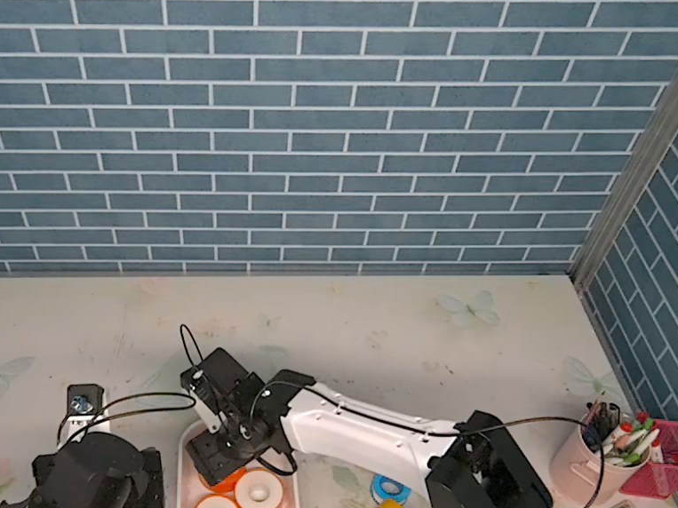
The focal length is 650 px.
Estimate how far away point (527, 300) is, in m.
1.222
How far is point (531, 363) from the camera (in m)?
1.119
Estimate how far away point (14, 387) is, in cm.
107.5
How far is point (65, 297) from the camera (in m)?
1.220
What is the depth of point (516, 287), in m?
1.237
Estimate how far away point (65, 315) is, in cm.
118.1
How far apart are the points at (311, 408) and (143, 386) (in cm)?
47.3
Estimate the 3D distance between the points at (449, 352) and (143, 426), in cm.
54.0
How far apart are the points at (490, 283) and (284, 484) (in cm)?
61.2
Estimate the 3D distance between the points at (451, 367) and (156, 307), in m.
0.530
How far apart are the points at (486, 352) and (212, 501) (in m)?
0.553
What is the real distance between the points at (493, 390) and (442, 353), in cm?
10.6
